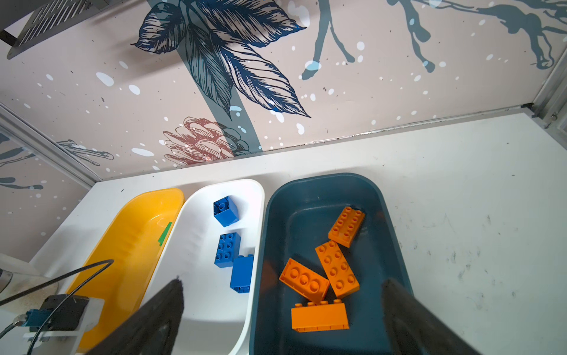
**If the photo were a map with north at the top, would the orange lego at pixel (310, 285) be south of the orange brick at pixel (343, 231)?**
Yes.

**From the wrist camera's view, on which side of the gripper, left or right, could another object sit without sharing the orange brick at pixel (343, 231)'s side?**
Left.

